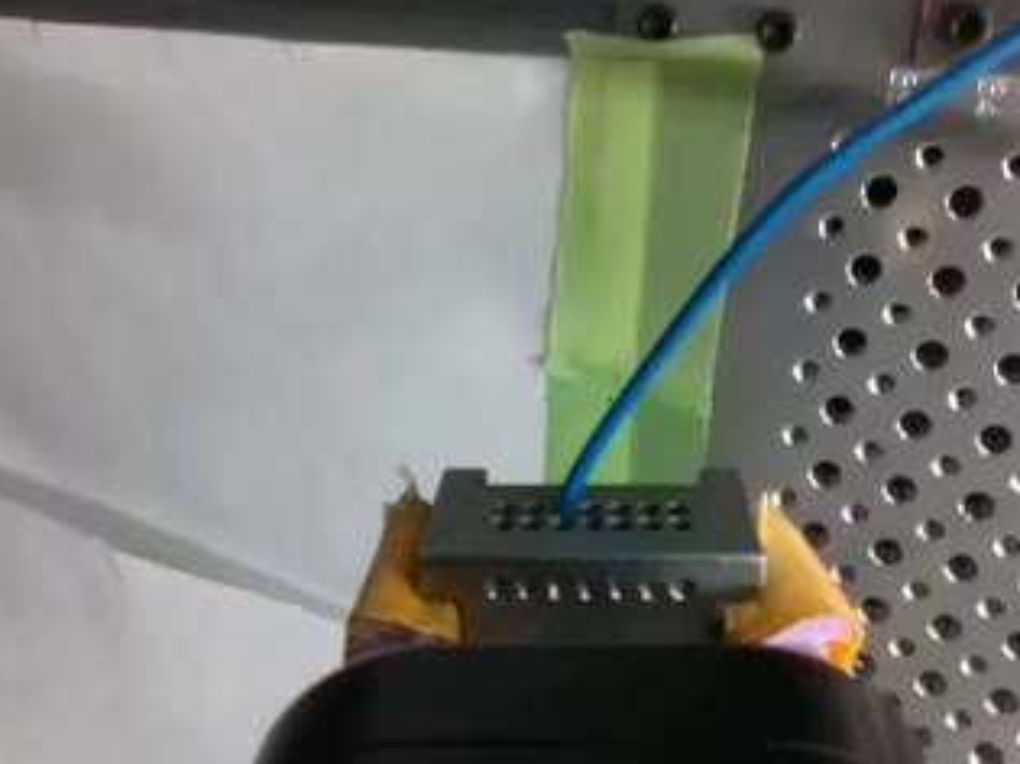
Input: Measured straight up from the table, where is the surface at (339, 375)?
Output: 0.0 inches
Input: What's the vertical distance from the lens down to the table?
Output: 10.1 inches
